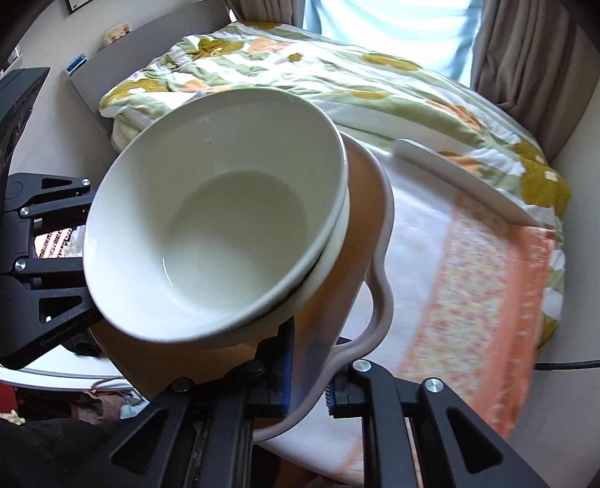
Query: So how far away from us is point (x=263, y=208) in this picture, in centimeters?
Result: 12.2 cm
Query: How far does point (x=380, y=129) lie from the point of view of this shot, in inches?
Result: 22.3 in
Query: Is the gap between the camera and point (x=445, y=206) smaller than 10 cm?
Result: no
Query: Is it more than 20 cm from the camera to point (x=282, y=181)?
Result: no
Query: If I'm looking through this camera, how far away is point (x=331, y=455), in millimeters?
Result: 162 mm
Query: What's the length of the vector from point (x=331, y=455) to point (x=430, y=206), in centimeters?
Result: 31.3 cm
